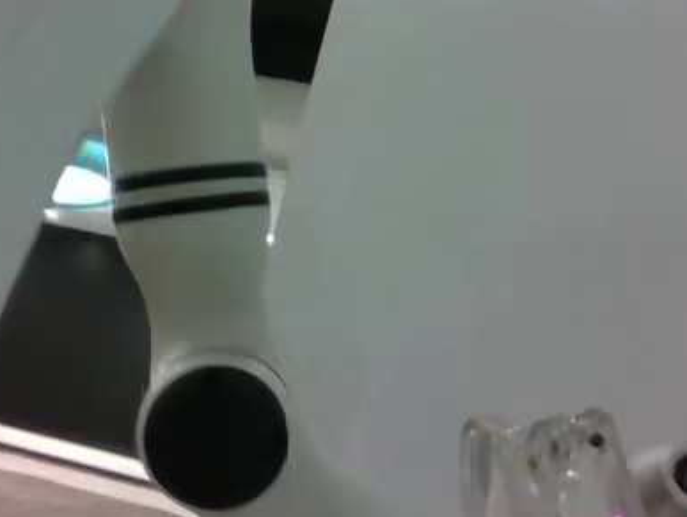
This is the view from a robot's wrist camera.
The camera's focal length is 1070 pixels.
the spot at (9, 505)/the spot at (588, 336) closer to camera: The spot at (588, 336).
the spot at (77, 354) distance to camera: 5708 mm.
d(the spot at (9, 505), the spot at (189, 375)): 5491 mm.
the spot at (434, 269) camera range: 770 mm.
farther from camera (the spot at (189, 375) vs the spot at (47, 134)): The spot at (189, 375).
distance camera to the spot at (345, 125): 815 mm.
